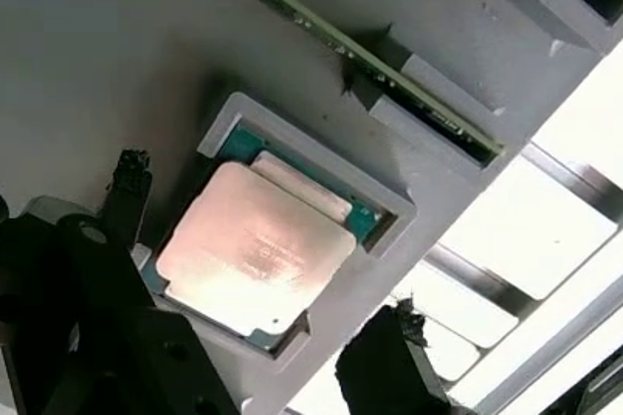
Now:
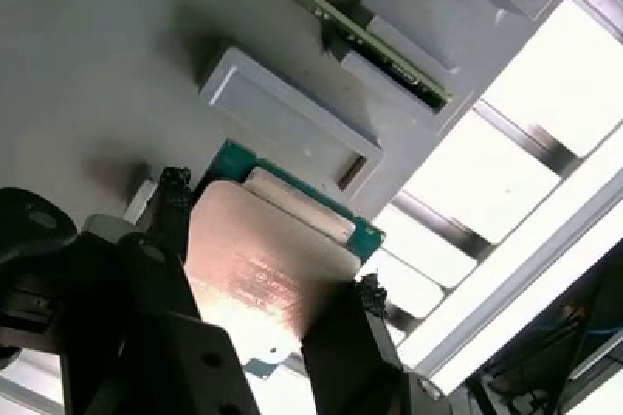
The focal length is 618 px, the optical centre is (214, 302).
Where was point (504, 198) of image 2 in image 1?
[551, 250]
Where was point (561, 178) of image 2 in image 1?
[618, 226]
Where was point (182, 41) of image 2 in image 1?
[177, 82]
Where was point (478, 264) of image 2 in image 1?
[519, 321]
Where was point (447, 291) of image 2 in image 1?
[483, 351]
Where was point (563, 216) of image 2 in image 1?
[619, 268]
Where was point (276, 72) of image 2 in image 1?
[289, 115]
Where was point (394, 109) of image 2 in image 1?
[427, 155]
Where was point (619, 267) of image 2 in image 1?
out of view
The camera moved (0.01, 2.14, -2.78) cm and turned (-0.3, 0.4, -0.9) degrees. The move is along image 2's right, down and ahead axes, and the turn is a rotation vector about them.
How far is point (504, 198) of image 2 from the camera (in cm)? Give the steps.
Match in image 1: (551, 250)
Lens distortion: small
With the camera's turn undone = (551, 250) rotated by (0.3, -0.4, 0.9) degrees = (546, 252)
Parallax in y = 252 − 198 = 54 px
Pixels from centre = 252 − 302 = -50 px
Depth = (focal length × move down − pixels from centre × move ahead) / parallax = (618 × 2.14 − (-50) × (-2.78)) / 54 = (1322.52 − 139) / 54 = 1183.52 / 54 = 21.9 cm
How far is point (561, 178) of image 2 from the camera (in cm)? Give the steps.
Match in image 1: (618, 226)
Lens distortion: small
With the camera's turn undone = (618, 226) rotated by (0.3, -0.4, 0.9) degrees = (613, 229)
Parallax in x = 613 − 561 = 52 px
Pixels from centre = 613 − 214 = 399 px
Depth = (focal length × move right − pixels from centre × move ahead) / parallax = (618 × 0.01 − 399 × (-2.78)) / 52 = (6.18 − (-1109.22)) / 52 = 1115.4 / 52 = 21.5 cm
